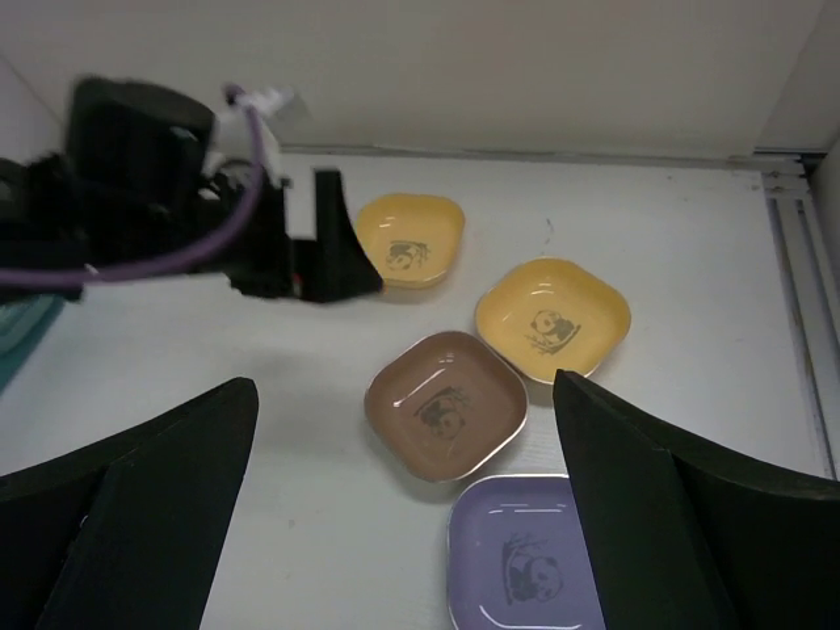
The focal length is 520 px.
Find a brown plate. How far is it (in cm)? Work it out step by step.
Pixel: (448, 403)
Edge pixels: (394, 450), (498, 359)
Size in pixels = √((498 − 394)² + (450 − 359)²) = 138 px
Physical size ≈ 13.8 cm
Depth = focal length × physical size ÷ size in pixels = 520 × 13.8 ÷ 138 = 52.0 cm
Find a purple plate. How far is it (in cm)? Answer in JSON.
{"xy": [520, 574], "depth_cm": 43.6}
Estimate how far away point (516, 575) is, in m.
0.436
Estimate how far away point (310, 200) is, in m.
0.751
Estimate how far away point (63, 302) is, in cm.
69.7
